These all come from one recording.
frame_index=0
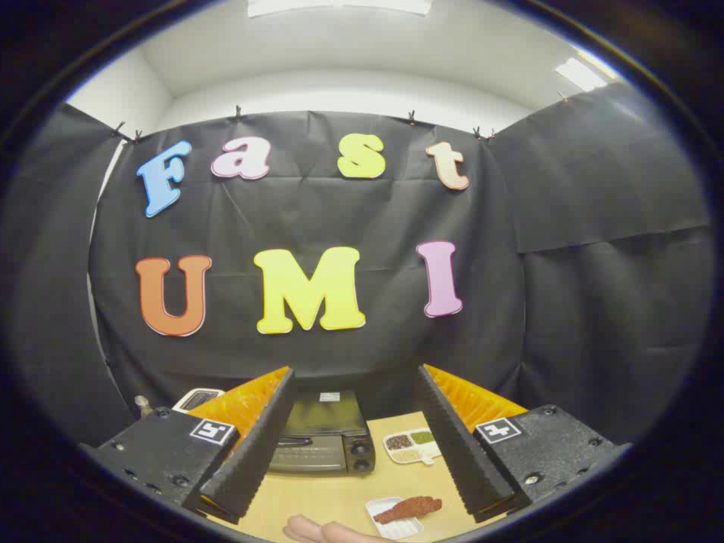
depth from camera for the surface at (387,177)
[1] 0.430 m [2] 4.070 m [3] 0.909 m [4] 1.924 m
[3] 0.909 m
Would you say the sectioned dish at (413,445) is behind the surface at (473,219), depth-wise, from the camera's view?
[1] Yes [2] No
[2] No
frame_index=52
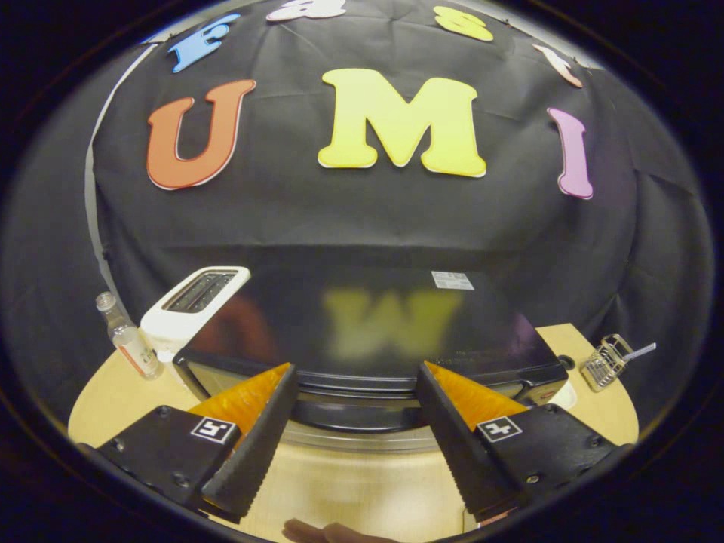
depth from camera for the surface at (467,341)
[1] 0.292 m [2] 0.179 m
[2] 0.179 m
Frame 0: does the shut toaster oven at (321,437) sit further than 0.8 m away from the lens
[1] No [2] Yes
[1] No
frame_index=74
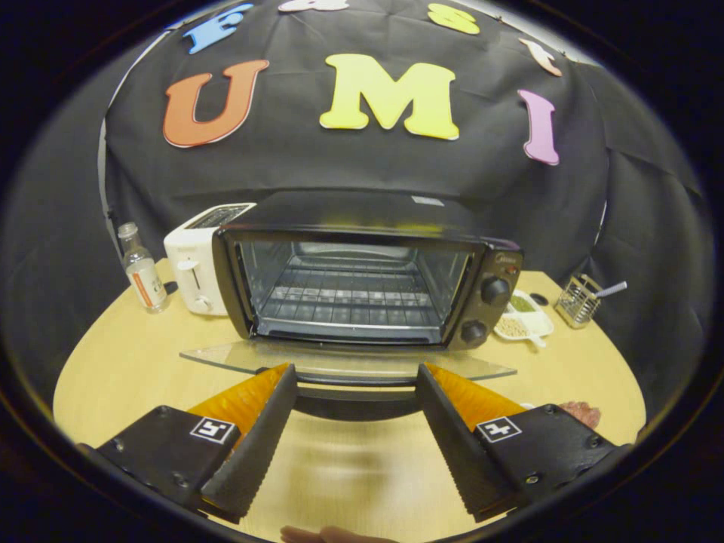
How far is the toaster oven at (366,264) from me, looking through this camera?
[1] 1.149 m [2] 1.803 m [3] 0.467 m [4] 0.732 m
[3] 0.467 m
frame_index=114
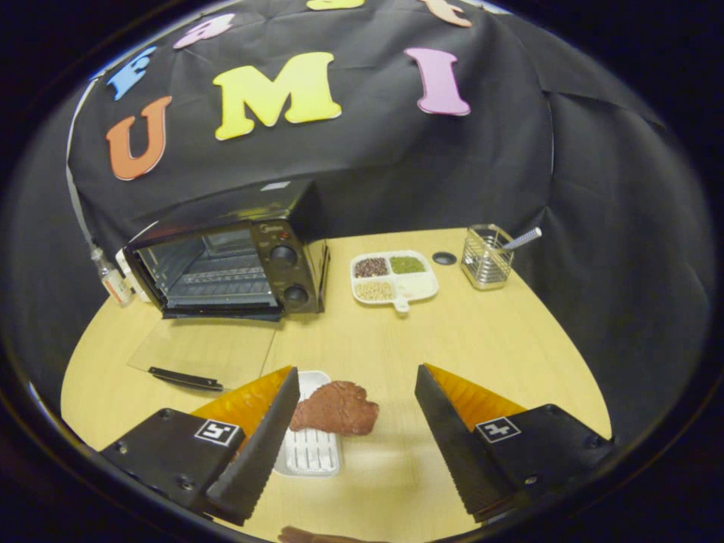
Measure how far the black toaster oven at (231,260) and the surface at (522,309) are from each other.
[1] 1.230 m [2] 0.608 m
[2] 0.608 m
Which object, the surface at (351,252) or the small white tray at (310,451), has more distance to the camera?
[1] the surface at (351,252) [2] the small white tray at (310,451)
[1] the surface at (351,252)
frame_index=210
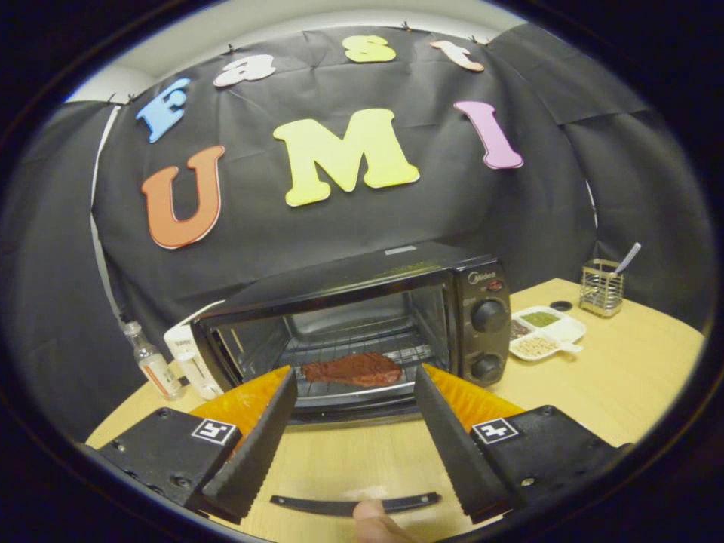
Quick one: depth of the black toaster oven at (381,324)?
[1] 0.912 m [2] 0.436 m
[2] 0.436 m
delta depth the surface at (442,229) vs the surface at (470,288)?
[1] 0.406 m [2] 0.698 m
[1] 0.406 m
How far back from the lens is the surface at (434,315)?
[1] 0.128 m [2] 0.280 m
[2] 0.280 m
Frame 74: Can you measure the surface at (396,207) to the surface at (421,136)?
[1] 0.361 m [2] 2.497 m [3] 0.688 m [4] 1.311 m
[1] 0.361 m
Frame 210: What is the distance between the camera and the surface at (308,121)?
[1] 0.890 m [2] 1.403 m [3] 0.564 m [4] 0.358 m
[3] 0.564 m
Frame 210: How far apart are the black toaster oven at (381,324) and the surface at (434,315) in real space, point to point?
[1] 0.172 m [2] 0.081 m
[1] 0.172 m
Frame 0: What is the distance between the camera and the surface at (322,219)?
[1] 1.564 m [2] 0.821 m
[2] 0.821 m
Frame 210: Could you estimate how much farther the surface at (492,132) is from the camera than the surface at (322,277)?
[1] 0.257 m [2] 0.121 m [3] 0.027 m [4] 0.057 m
[1] 0.257 m
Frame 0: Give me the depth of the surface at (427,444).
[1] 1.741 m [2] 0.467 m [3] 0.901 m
[2] 0.467 m
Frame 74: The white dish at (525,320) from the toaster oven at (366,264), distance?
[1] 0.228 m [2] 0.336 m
[2] 0.336 m
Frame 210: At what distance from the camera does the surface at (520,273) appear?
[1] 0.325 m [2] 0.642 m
[2] 0.642 m
